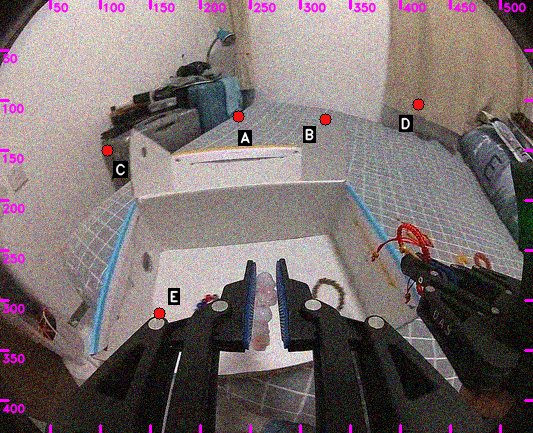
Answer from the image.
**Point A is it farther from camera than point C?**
yes

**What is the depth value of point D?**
The distance between the lens and point D is 74.5 centimetres.

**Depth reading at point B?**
The distance from the camera to point B is 97.6 centimetres.

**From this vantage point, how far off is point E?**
Point E is at a depth of 25.1 centimetres.

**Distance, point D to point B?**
From point D to point B it is 56.7 centimetres.

